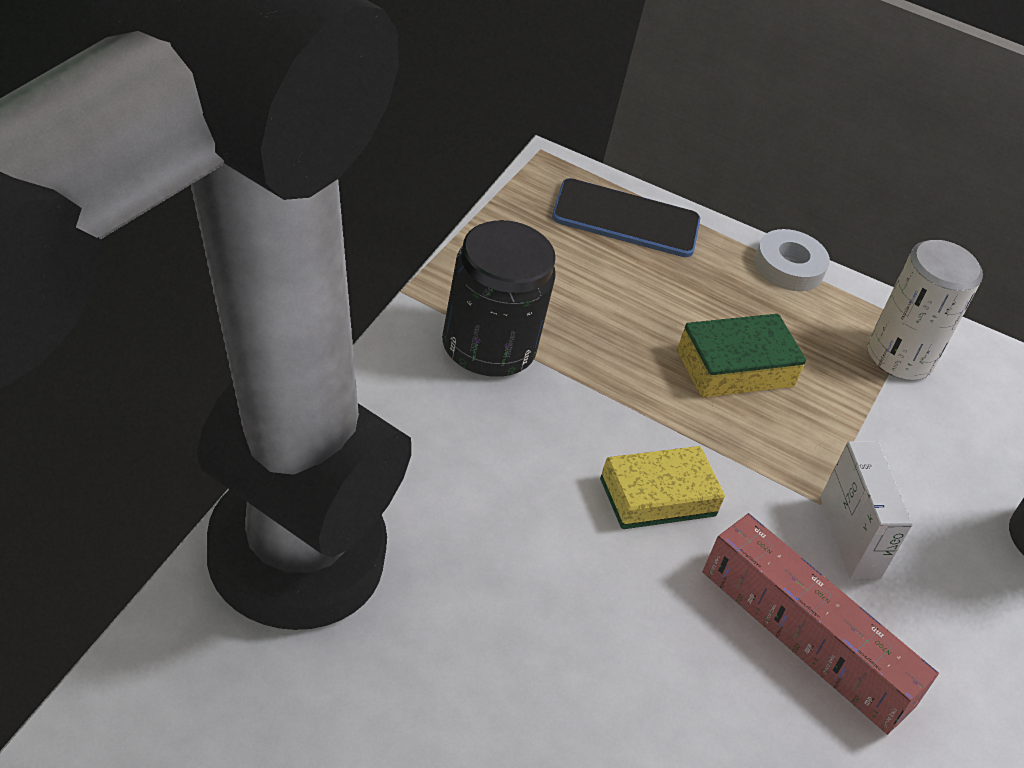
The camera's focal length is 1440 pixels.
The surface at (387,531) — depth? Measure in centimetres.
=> 111.9 cm.
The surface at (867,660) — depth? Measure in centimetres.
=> 104.9 cm.
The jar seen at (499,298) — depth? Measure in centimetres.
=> 118.2 cm.
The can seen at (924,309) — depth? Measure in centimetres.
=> 127.7 cm.
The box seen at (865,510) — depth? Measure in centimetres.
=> 113.5 cm.
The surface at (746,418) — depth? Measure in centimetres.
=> 127.1 cm.
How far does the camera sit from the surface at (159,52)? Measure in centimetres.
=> 65.0 cm.
